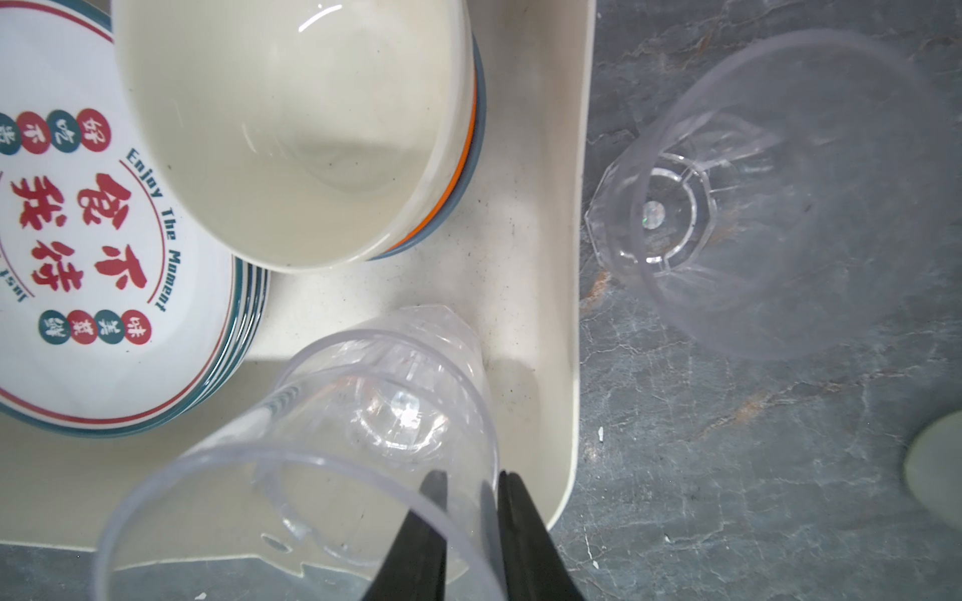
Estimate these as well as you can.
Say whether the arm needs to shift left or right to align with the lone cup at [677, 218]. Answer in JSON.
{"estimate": "right"}
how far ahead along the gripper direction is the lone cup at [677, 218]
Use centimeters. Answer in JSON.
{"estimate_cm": 11.6}
